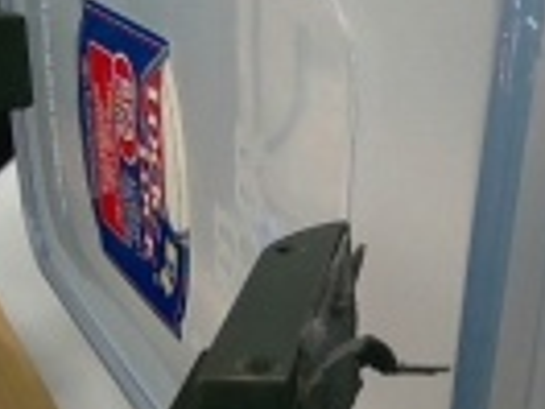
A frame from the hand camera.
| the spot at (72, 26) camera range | 22.6 centimetres. |
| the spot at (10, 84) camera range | 24.1 centimetres. |
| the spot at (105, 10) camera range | 20.8 centimetres. |
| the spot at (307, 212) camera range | 14.2 centimetres. |
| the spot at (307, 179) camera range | 14.0 centimetres. |
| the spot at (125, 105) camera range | 20.8 centimetres. |
